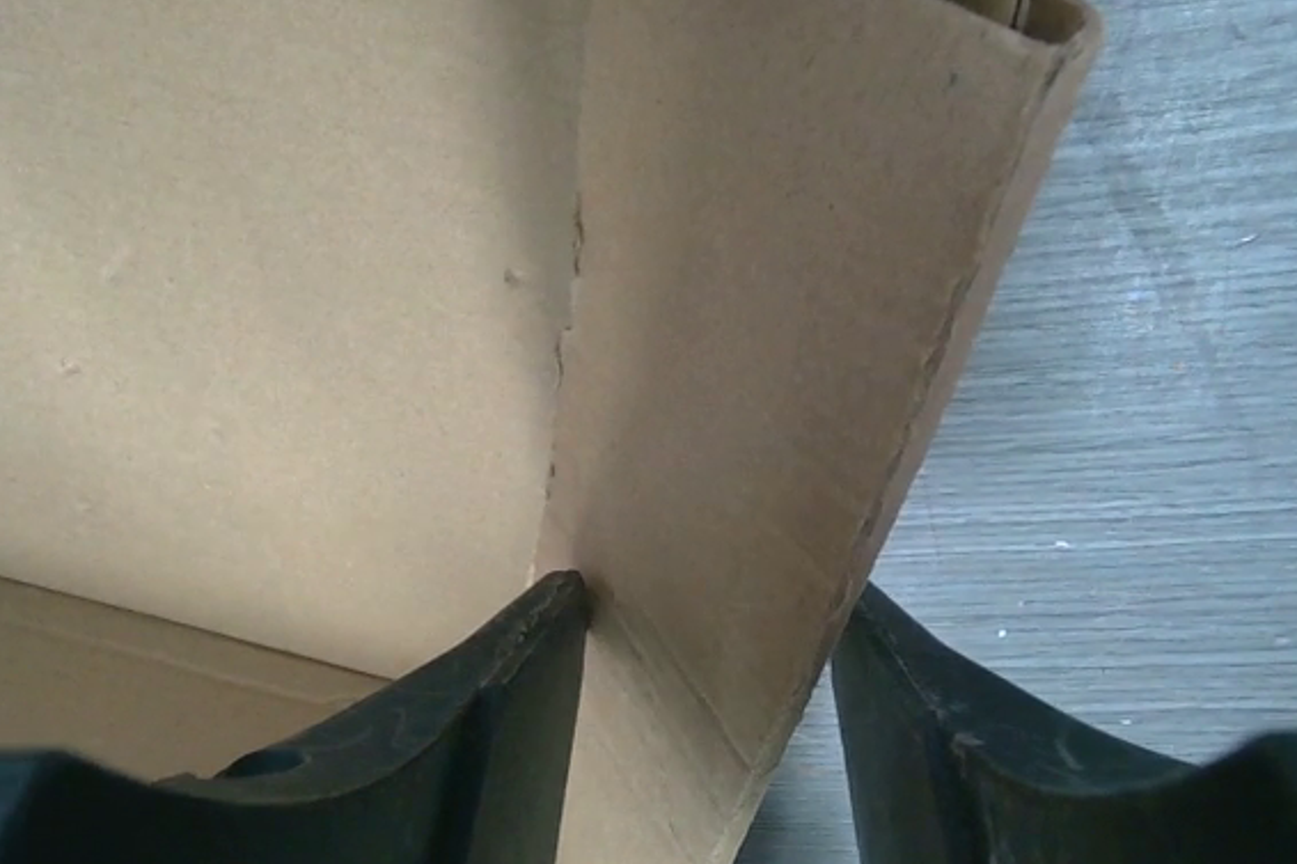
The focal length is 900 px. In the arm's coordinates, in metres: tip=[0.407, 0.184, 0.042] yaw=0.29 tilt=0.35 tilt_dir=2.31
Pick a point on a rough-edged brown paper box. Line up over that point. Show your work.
Rough-edged brown paper box: at (294, 147)
Going straight down, the gripper lands at: (698, 585)
Error right in the picture ≈ -0.070 m
Error up in the picture ≈ 0.064 m
Picture right, in the arm's axes = (cos(yaw), sin(yaw)) = (cos(0.29), sin(0.29)) = (0.958, 0.286)
Picture up, in the arm's axes = (-sin(yaw), cos(yaw)) = (-0.286, 0.958)
Move = error right × picture right + error up × picture up = -0.070 × (0.958, 0.286) + 0.064 × (-0.286, 0.958) = (-0.085, 0.041) m
Target = tip + move = (0.407, 0.184) + (-0.085, 0.041) = (0.322, 0.225) m
Distance to move = √((-0.085)² + 0.041²) = 0.094 m
Lined up to begin with (within 0.02 m)? 0.094 ≥ 0.02, so no
